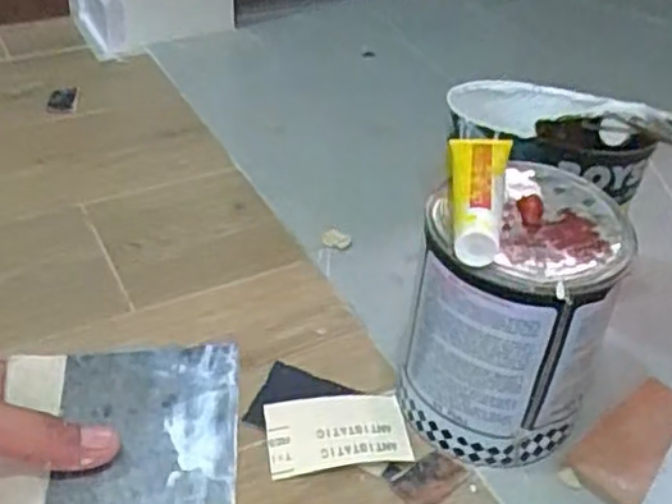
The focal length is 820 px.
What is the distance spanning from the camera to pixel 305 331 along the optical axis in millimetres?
826

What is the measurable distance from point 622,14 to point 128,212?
3.319ft

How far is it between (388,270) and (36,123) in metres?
0.585

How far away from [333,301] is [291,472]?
0.226m

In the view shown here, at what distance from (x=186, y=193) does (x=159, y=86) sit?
1.053 ft

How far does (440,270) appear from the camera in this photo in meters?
0.624

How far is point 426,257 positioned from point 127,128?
62.9 cm

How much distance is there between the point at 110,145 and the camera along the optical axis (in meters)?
1.100

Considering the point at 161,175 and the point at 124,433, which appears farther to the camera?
the point at 161,175

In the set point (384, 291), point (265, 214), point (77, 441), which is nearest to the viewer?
point (77, 441)

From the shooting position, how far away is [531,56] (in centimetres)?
145.5

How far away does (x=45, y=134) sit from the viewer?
3.685 ft

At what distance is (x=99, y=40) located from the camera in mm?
1418

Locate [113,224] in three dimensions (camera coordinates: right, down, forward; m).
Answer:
(-0.259, -0.032, 0.950)

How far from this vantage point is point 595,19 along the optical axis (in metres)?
1.499

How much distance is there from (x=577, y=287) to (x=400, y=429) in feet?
0.727

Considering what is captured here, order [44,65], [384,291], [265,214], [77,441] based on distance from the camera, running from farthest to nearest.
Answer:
[44,65] > [265,214] > [384,291] > [77,441]

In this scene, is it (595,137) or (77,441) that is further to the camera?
(595,137)

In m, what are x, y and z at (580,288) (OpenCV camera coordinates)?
(0.174, 0.026, 0.585)

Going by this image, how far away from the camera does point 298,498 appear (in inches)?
26.65

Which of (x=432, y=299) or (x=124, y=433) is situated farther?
(x=432, y=299)

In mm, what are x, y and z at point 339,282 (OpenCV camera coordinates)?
(4, 33, 897)

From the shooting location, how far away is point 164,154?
1.081 m
